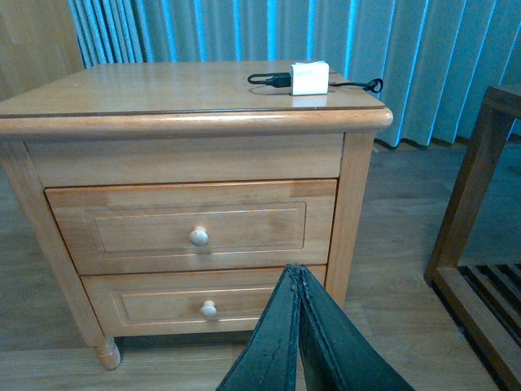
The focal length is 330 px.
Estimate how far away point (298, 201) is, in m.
0.44
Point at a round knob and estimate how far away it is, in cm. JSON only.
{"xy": [199, 238], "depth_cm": 43.3}
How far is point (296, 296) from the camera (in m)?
0.08
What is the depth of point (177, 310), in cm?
53.5
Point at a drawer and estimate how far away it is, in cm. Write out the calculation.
Position in the image: (122, 230)
Opposite edges: (61, 232), (332, 223)
Size in the image = √((332 - 61)² + (232 - 223)²) = 271 px
Real size ≈ 37.2 cm
Distance from the camera = focal length · real size / size in the image = 330 · 37.2 / 271 = 45.3 cm
